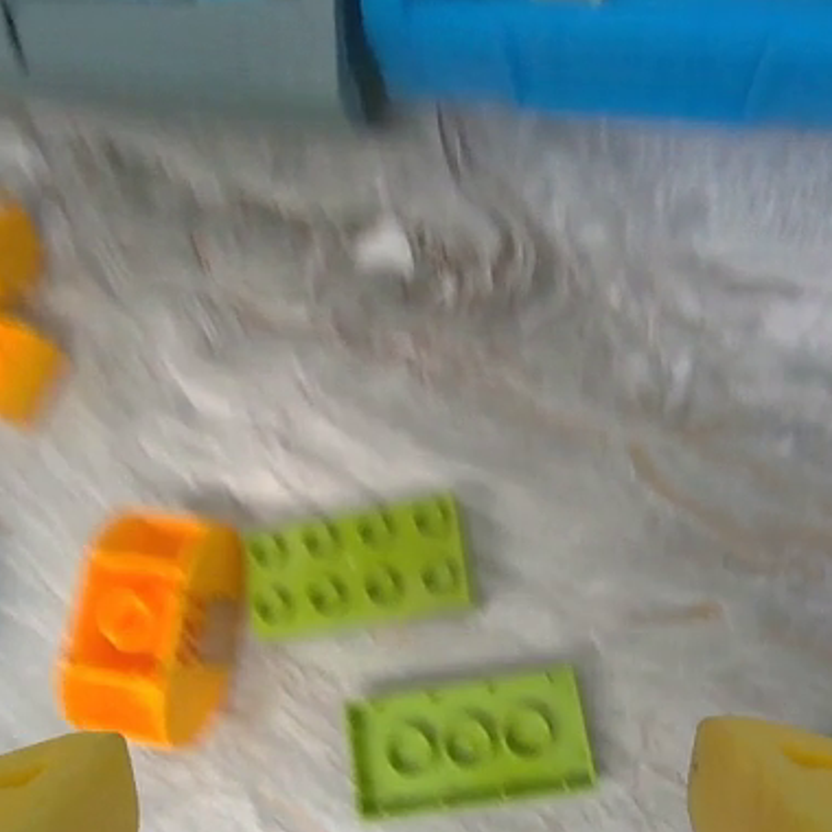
end effector to the orange brick axial	11 centimetres
lateral correction for the orange brick	Left
